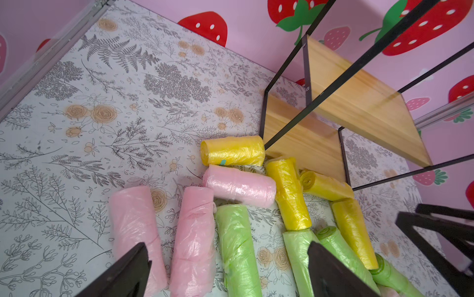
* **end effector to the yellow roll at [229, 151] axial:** 0.226 m
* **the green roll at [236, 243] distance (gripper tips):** 0.179 m
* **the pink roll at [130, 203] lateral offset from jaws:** left 0.137 m
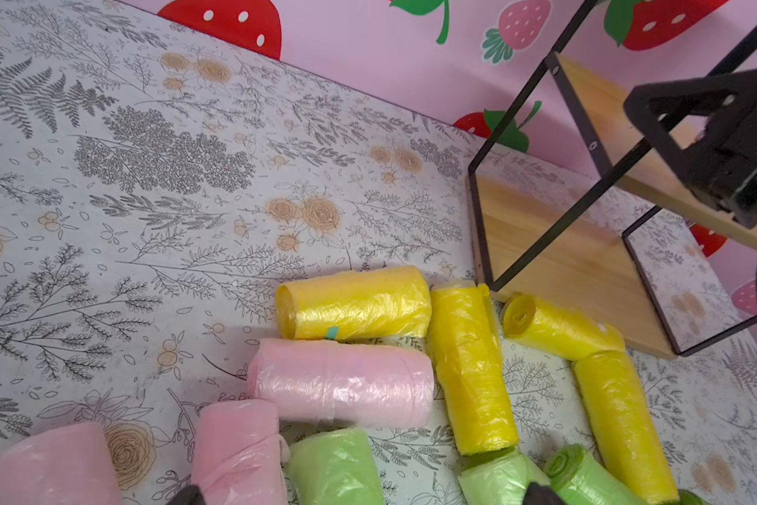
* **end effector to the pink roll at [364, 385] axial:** 0.162 m
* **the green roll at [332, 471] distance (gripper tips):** 0.173 m
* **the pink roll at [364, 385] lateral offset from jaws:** left 0.006 m
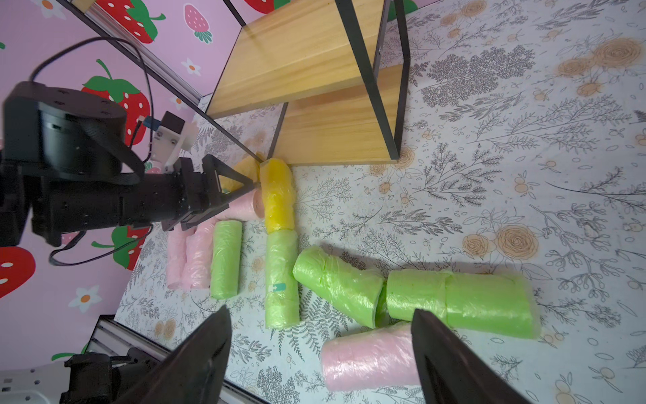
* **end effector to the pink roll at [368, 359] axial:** 0.094 m
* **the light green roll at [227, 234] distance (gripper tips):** 0.401 m
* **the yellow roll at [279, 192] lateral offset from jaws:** left 0.075 m
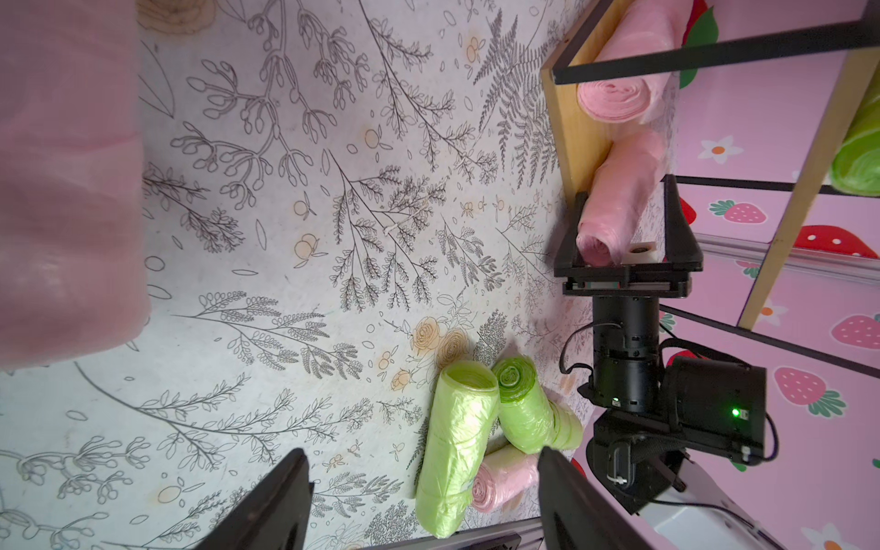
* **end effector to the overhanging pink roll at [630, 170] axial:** 0.251 m
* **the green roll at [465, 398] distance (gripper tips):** 0.152 m
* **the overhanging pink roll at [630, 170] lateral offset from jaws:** right 0.197 m
